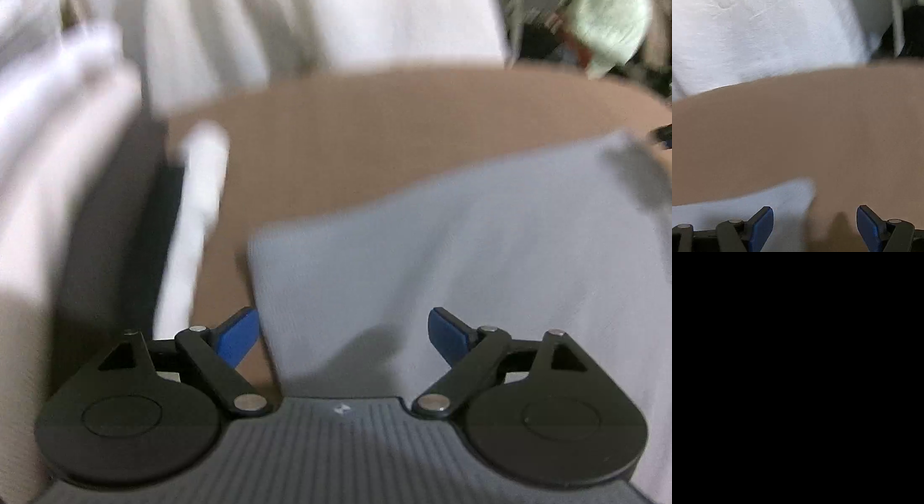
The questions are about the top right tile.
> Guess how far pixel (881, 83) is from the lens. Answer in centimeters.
Depth: 29.2 cm.
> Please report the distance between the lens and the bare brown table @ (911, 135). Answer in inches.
Somewhere near 8.4 in.
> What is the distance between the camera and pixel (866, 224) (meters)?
About 0.105 m from the camera.
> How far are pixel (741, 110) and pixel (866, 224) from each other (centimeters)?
I'd say 26.2 cm.
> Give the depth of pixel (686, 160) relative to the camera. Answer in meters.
The camera is 0.280 m from pixel (686, 160).
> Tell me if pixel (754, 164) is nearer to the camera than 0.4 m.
Yes.
